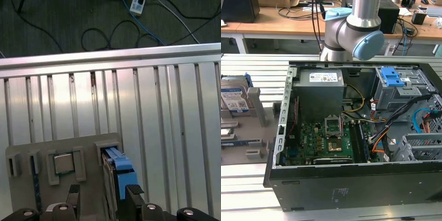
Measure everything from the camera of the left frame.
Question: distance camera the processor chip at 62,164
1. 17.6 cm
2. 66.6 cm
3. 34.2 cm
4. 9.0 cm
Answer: 3

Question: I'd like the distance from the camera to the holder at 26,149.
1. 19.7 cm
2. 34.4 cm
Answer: 2

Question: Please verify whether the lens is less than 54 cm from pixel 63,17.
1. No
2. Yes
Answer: 1

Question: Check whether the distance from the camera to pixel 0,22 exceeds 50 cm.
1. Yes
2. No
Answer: 1

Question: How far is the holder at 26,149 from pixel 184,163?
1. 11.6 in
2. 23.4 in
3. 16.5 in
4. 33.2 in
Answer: 1

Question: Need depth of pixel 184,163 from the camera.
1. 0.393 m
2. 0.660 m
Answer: 1

